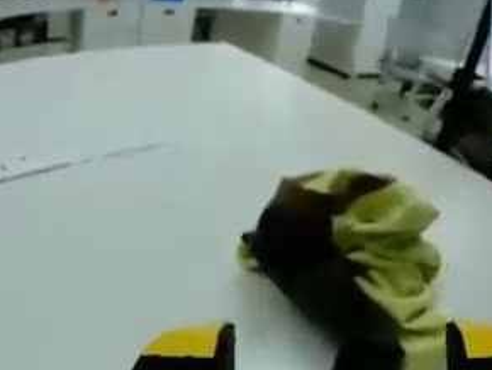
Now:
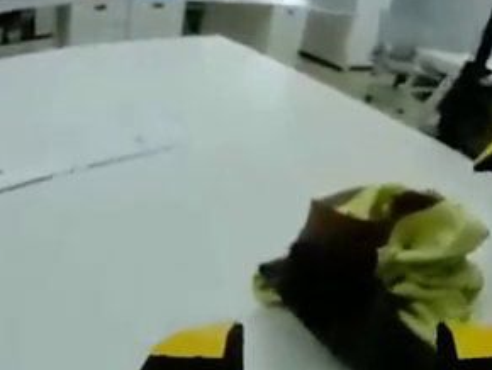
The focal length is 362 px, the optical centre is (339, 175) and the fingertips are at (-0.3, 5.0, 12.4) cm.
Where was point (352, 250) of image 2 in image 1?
[315, 220]
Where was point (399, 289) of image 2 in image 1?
[355, 256]
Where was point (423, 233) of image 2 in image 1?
[378, 210]
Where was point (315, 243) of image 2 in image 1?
[284, 213]
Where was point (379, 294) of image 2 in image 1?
[336, 259]
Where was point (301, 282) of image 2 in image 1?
[269, 244]
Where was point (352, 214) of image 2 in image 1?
[314, 189]
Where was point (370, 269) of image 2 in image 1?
[328, 235]
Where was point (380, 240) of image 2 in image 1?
[337, 211]
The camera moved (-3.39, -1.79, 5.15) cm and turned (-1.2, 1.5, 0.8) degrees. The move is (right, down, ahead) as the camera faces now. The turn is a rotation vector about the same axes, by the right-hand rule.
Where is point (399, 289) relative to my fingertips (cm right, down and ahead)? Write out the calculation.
Same point in image 1: (355, 256)
Lens distortion: small
Without the rotation = (355, 256) rotated by (1.2, -1.5, -0.8) degrees = (347, 248)
Disparity in x = 347 - 399 = -52 px
Pixels from centre = 347 - 339 = 8 px
Depth = (focal length * move right - pixels from centre * move ahead) / disparity = (362 * (-3.39) - 8 * 5.15) / (-52) = (-1227.18 - 41.2) / (-52) = -1268.38 / (-52) = 24.4 cm
Right of the camera ≈ 4.3 cm
Down from the camera ≈ 8.1 cm
Offset = (right, down, depth) - fingertips = (4.3, 8.1, 24.4) - (-0.3, 5.0, 12.4) = (4.6, 3.1, 12.0) cm
Between the fingers? no
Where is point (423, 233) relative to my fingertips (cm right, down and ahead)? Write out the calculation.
Same point in image 1: (378, 210)
Lens distortion: small
Without the rotation = (378, 210) rotated by (1.2, -1.5, -0.8) degrees = (369, 202)
Disparity in x = 369 - 423 = -54 px
Pixels from centre = 369 - 339 = 30 px
Depth = (focal length * move right - pixels from centre * move ahead) / disparity = (362 * (-3.39) - 30 * 5.15) / (-54) = (-1227.18 - 154.5) / (-54) = -1381.68 / (-54) = 25.6 cm
Right of the camera ≈ 6.1 cm
Down from the camera ≈ 4.2 cm
Offset = (right, down, depth) - fingertips = (6.1, 4.2, 25.6) - (-0.3, 5.0, 12.4) = (6.4, -0.8, 13.2) cm
Between the fingers? no
